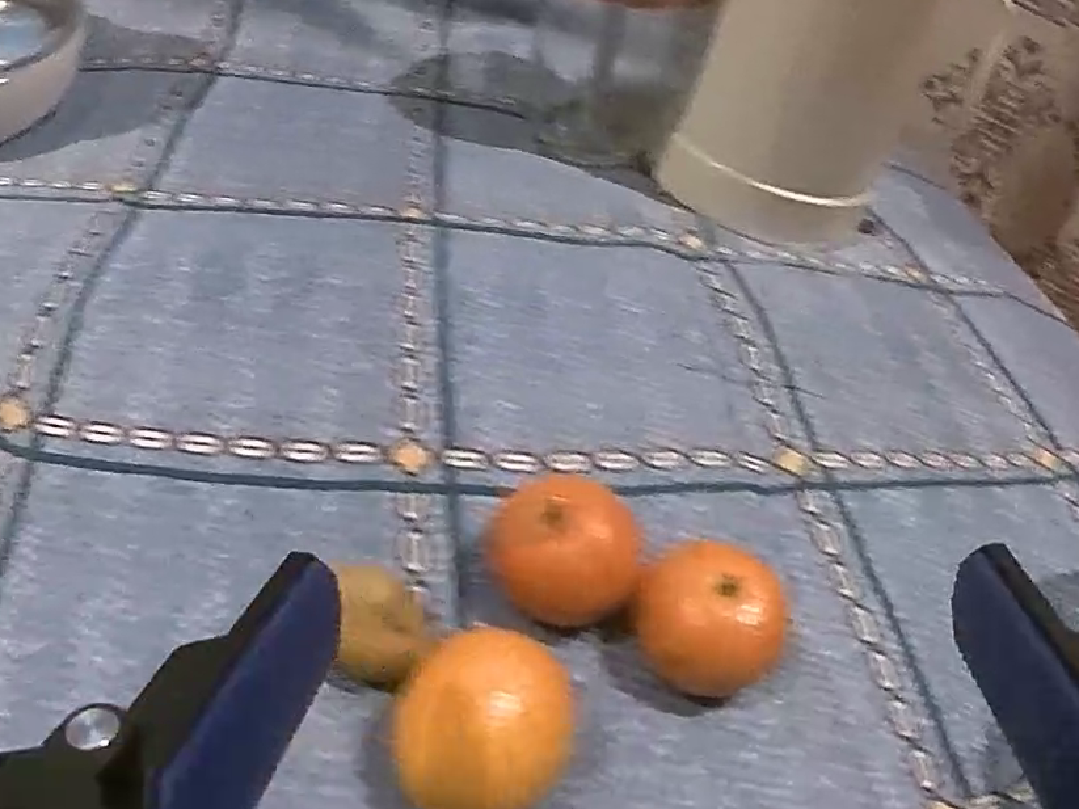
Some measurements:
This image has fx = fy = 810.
Operator: Check whether the large orange near (563, 539) measures more than 0.9 in from side to side.
Robot: Yes.
